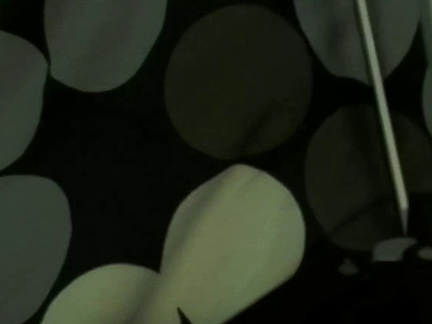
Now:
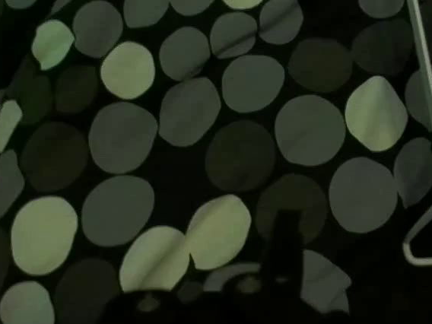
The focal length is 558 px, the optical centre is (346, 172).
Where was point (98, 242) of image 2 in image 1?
out of view
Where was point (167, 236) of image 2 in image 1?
[121, 283]
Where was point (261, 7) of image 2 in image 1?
out of view
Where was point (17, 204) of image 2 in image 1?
out of view
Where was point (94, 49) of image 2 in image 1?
out of view
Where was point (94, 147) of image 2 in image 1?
out of view
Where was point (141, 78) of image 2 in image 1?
out of view
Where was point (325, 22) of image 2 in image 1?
out of view
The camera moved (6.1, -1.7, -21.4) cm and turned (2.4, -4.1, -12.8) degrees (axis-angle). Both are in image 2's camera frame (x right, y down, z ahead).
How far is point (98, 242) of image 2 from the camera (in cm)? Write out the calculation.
Match in image 1: out of view, so can't triangulate
Depth by eye ≈ 40.1 cm
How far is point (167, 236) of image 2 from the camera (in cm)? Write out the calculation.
Match in image 1: (121, 283)
Lens distortion: small
Without the rotation = (121, 283) rotated by (-2.4, 4.1, 12.8) degrees = (144, 257)
Parallax in x = 144 − 167 = -23 px
Pixels from centre = 144 − 346 = -202 px
Depth = (focal length × move right − pixels from centre × move ahead) ÷ parallax = (558 × 6.1 − (-202) × (-21.4)) ÷ (-23) = (3403.8 − 4322.8) ÷ (-23) = -919 ÷ (-23) = 40.0 cm
